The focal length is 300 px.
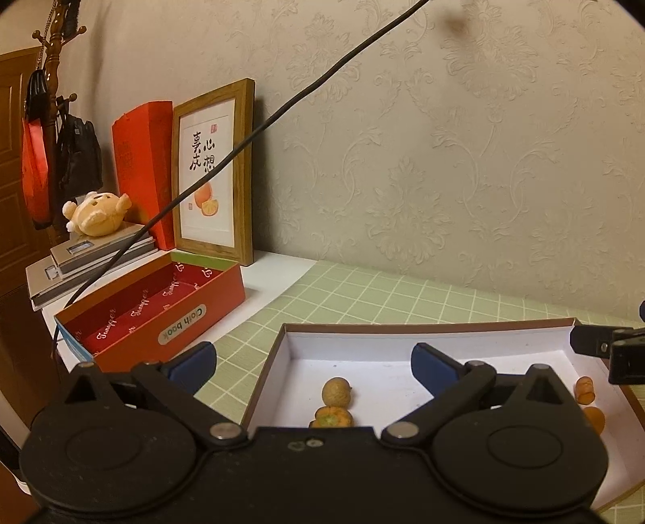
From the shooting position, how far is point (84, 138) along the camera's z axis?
75.4cm

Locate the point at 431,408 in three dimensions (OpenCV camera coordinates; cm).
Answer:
(3.0, 3.5, 6.8)

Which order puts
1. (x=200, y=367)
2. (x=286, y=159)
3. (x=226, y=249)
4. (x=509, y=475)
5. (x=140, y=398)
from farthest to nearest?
1. (x=226, y=249)
2. (x=286, y=159)
3. (x=200, y=367)
4. (x=140, y=398)
5. (x=509, y=475)

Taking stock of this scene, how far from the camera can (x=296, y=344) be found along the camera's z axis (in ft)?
0.971

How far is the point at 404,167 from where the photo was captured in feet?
1.360

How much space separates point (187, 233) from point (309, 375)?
48.7 cm

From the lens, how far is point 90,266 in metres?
0.534

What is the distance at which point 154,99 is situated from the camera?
649 millimetres

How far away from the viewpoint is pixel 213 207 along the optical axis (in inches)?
22.08

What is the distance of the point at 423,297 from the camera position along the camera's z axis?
1.263 ft

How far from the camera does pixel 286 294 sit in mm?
425

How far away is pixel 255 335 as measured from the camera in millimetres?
348

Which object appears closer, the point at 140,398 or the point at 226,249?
the point at 140,398

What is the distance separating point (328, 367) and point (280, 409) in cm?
6.9

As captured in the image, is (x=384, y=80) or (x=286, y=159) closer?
(x=384, y=80)

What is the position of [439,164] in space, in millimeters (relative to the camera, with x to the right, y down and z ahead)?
(176, -154, 386)

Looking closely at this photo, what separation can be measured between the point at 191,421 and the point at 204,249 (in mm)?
588

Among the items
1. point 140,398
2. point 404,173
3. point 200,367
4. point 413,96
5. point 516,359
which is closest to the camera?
point 140,398

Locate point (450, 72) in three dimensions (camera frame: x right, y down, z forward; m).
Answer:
(0.186, -0.276, 0.318)

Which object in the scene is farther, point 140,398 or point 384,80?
point 384,80

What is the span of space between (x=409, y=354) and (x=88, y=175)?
1.145m

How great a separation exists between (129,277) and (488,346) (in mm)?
501

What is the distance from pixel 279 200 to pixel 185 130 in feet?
0.919
